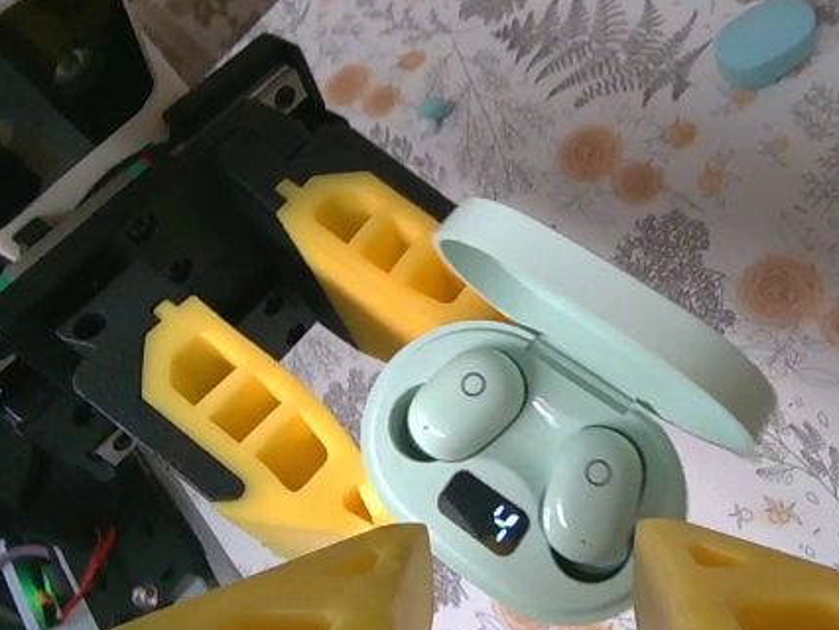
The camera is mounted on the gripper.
[request] Pulling the teal-blue oval case located at (765,42) toward the side edge of the photo it's farthest from: right or left?
[reply] left
[request] Would a sleeve tailored to the earbud located at (471,400) be too loose on the teal-blue oval case located at (765,42)?
[reply] no
[request] When packing a bag, which of the earbud located at (471,400) or the teal-blue oval case located at (765,42) is the less bulky item to fit in?
[reply] the earbud
